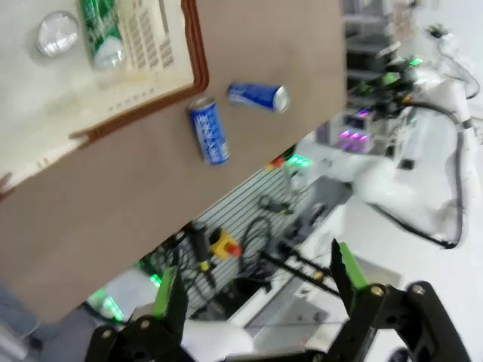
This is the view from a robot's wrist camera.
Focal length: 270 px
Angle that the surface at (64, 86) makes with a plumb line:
89 degrees
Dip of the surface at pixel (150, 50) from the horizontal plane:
88 degrees
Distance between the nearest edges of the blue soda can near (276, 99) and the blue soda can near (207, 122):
4cm
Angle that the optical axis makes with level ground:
38 degrees
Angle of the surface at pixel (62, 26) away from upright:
85 degrees
